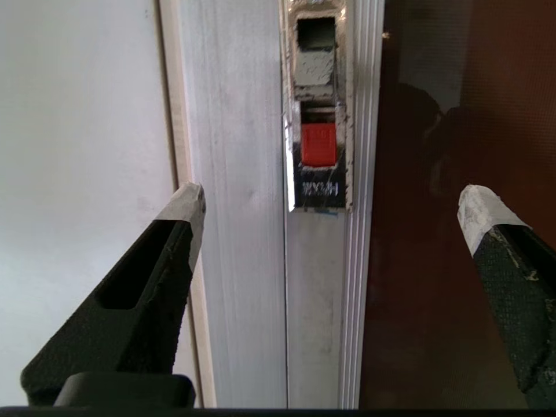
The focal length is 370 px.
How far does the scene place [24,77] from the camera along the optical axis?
385 millimetres

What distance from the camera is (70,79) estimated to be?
0.38m

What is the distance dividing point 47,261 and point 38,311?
0.235ft

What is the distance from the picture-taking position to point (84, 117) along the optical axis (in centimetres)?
38.8

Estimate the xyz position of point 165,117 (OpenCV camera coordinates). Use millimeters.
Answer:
(-110, -89, 375)

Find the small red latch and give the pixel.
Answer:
[318, 143]

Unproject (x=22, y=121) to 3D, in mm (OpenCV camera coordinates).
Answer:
(-261, -89, 400)

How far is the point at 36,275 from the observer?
1.505ft

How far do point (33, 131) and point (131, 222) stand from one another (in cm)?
13.4

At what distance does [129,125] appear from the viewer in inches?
15.04

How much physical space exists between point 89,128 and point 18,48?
0.311 ft

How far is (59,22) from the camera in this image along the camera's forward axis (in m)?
0.36

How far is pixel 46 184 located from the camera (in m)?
0.42

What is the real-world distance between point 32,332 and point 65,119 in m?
0.28

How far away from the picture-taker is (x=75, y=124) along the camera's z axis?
0.39 meters
